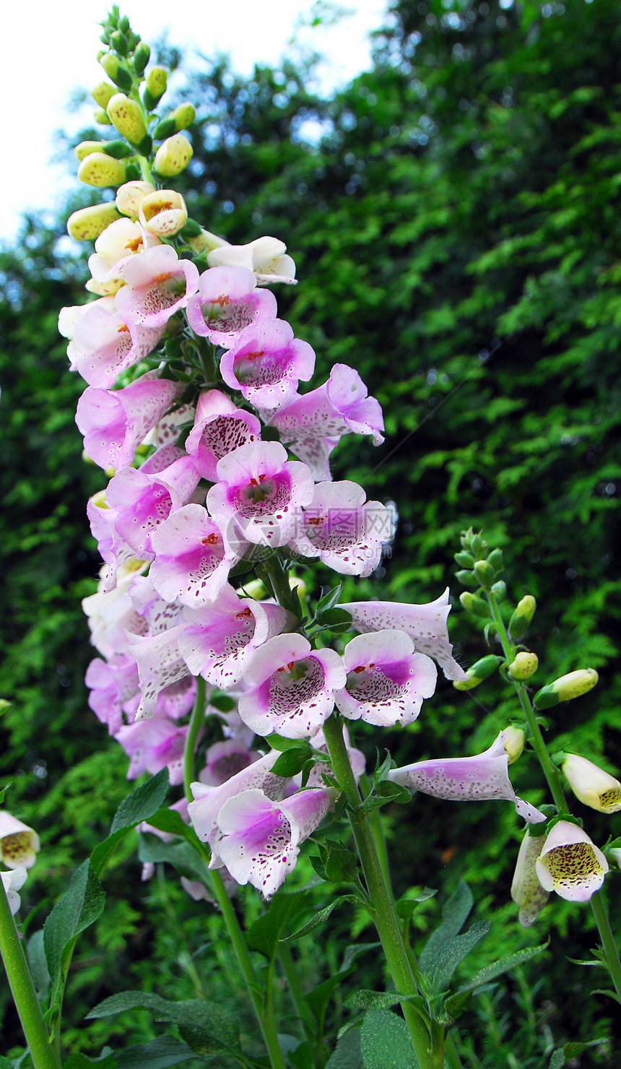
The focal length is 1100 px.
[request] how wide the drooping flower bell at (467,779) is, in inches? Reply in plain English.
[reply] Width-wise, the drooping flower bell at (467,779) comes in at 1.0 in.
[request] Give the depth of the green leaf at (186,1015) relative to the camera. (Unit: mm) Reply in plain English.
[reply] The green leaf at (186,1015) has a depth from the camera of 399 mm.
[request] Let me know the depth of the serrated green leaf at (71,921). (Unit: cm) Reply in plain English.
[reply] The depth of the serrated green leaf at (71,921) is 38.9 cm.
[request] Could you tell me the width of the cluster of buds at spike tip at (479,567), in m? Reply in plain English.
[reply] For the cluster of buds at spike tip at (479,567), the width is 0.018 m.
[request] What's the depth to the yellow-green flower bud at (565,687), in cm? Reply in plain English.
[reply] The yellow-green flower bud at (565,687) sits 39.7 cm from the camera.
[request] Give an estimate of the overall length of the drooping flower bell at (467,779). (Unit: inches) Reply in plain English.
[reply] Lengthwise, the drooping flower bell at (467,779) comes in at around 2.1 in.
